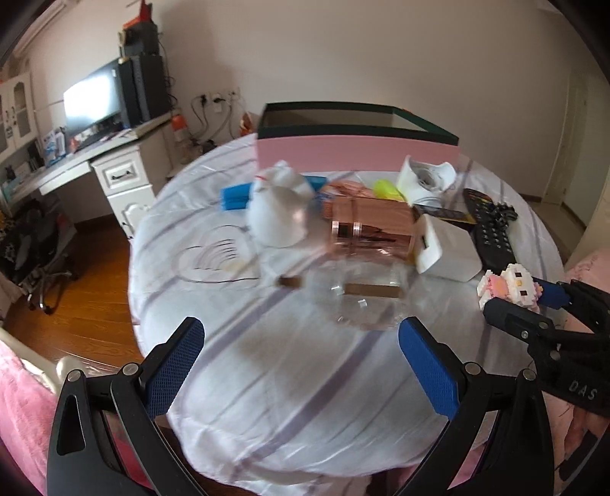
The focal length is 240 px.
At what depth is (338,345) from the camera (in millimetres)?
114

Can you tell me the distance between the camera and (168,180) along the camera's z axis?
3.314 ft

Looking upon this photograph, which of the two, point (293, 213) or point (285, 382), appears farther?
point (293, 213)

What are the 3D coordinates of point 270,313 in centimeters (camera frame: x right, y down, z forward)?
(-1.6, 3.6, 13.1)

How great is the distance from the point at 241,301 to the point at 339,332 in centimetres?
6.1

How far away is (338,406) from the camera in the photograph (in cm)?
9.2

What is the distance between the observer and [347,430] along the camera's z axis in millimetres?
84

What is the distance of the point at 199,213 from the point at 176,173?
101.1cm

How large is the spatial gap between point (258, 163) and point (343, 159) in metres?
0.103

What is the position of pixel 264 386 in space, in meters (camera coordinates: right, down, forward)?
(-0.017, 0.066, 0.101)

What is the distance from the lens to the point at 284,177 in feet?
0.575

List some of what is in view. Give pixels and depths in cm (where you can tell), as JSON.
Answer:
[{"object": "round table", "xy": [267, 382], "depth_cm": 10.2}, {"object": "white pouch", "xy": [278, 214], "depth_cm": 15.2}, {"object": "clear glass jar", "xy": [362, 294]}, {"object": "black remote", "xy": [492, 244], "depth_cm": 15.2}, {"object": "white box", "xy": [448, 248], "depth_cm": 13.0}, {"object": "rose-gold cylinder", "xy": [372, 231], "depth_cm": 13.4}]

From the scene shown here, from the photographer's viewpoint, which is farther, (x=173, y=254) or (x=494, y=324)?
(x=173, y=254)

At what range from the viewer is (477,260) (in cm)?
12.9

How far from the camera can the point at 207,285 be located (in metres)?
0.146

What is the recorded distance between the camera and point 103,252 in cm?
124.9

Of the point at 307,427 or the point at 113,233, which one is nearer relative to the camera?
the point at 307,427
